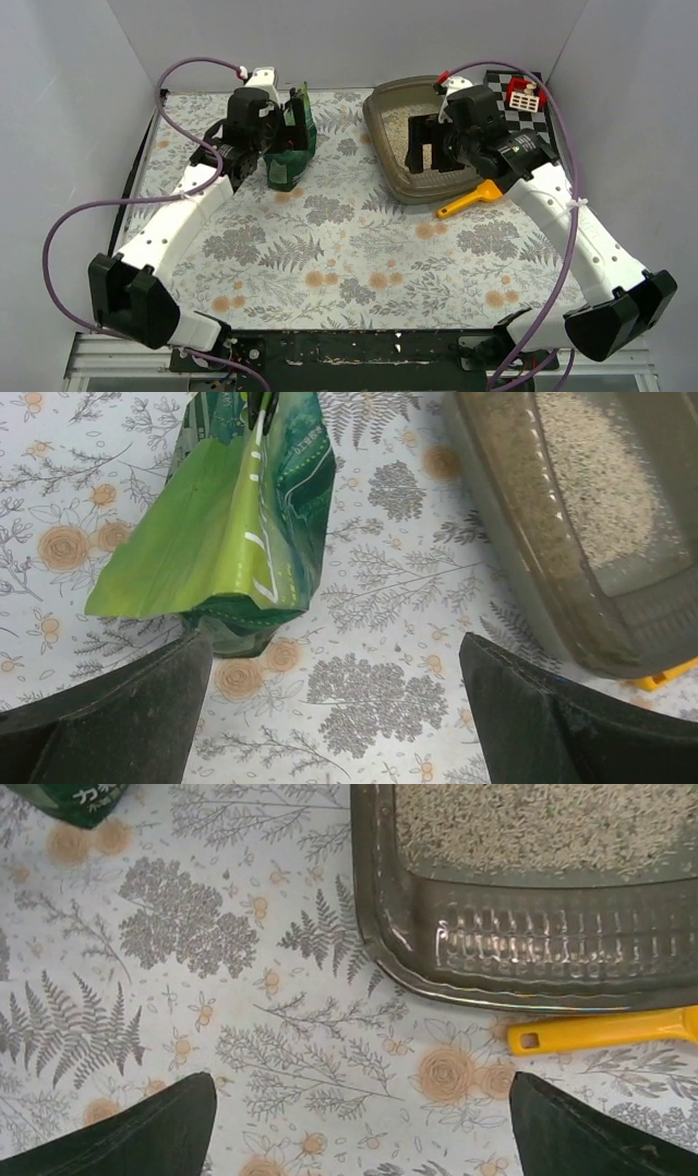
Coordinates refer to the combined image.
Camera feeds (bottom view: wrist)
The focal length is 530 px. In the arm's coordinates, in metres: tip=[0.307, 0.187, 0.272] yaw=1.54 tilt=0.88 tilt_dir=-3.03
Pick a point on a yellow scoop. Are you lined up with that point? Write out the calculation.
Yellow scoop: pixel (689, 1030)
Spot straight below the gripper: (422, 1041)
Error right in the image ≈ 0.171 m
Error up in the image ≈ 0.011 m
Image right, in the arm's axes = (cos(yaw), sin(yaw)) = (cos(1.54), sin(1.54)) = (0.031, 1.000)
Image up, in the arm's axes = (-sin(yaw), cos(yaw)) = (-1.000, 0.031)
Move = error right × image right + error up × image up = 0.171 × (0.031, 1.000) + 0.011 × (-1.000, 0.031) = (-0.006, 0.171) m
Target = tip + move = (0.307, 0.187) + (-0.006, 0.171) = (0.301, 0.358) m
Distance to move = √((-0.006)² + 0.171²) = 0.171 m
Lined up (within 0.02 m)? 0.171 ≥ 0.02, so no
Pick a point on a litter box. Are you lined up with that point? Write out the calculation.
Litter box: pixel (569, 944)
Spot straight below the gripper: (422, 1041)
Error right in the image ≈ 0.091 m
Error up in the image ≈ 0.062 m
Image right, in the arm's axes = (cos(yaw), sin(yaw)) = (cos(1.54), sin(1.54)) = (0.031, 1.000)
Image up, in the arm's axes = (-sin(yaw), cos(yaw)) = (-1.000, 0.031)
Move = error right × image right + error up × image up = 0.091 × (0.031, 1.000) + 0.062 × (-1.000, 0.031) = (-0.059, 0.093) m
Target = tip + move = (0.307, 0.187) + (-0.059, 0.093) = (0.248, 0.280) m
Distance to move = √((-0.059)² + 0.093²) = 0.110 m
Lined up (within 0.02 m)? 0.110 ≥ 0.02, so no
